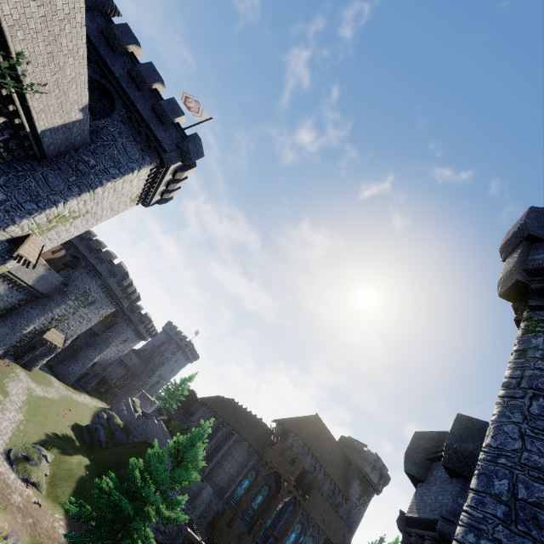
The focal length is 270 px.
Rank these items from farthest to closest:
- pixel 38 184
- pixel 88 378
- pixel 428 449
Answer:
pixel 88 378 → pixel 38 184 → pixel 428 449

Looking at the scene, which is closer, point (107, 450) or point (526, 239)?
point (526, 239)

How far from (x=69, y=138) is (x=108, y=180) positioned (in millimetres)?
2892

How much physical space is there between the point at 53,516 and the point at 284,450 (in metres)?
25.3

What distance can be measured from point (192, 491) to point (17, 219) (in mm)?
29432

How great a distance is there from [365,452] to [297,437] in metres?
16.4

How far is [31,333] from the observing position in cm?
3456

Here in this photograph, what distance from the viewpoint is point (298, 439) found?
39.5 m

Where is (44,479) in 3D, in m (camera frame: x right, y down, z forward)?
(-18.72, 17.11, 22.39)

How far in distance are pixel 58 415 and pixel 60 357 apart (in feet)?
56.6

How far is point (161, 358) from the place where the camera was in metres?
78.1

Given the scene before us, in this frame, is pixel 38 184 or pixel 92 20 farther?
pixel 92 20

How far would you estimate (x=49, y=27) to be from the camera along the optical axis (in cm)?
912

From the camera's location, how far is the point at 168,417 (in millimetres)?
50375

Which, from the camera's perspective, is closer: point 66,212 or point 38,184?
point 38,184

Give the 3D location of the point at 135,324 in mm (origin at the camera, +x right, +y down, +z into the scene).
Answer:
(-27257, 10444, 54344)

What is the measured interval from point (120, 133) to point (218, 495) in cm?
3645

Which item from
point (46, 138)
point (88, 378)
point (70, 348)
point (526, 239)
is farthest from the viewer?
point (88, 378)

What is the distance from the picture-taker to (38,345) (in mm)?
37594

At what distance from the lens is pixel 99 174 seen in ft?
56.2

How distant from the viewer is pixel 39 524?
1839 centimetres

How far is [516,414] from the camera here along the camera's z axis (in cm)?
556

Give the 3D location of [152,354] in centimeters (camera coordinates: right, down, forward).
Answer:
(-3351, 2301, 7631)
